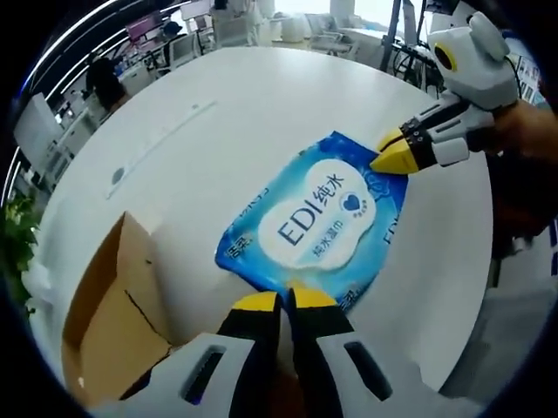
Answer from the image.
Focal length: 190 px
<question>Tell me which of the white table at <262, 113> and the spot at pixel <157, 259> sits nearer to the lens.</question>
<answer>the spot at pixel <157, 259></answer>
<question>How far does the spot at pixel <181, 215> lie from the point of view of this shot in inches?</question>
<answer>8 inches</answer>
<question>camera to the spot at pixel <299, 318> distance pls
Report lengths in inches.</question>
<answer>3 inches</answer>
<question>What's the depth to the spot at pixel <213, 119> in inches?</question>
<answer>11 inches</answer>
